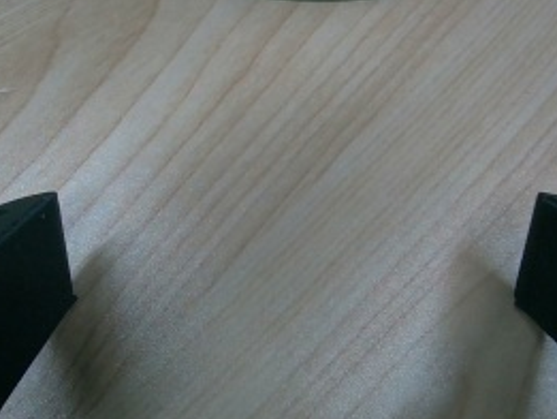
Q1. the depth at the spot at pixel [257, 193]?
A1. approximately 105 millimeters

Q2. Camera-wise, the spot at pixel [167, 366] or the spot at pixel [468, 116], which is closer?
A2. the spot at pixel [167, 366]

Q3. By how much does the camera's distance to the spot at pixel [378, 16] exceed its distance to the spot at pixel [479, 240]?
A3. approximately 26 millimeters

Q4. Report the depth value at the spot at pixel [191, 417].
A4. approximately 86 millimeters

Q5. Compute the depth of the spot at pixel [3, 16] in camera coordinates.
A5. approximately 123 millimeters

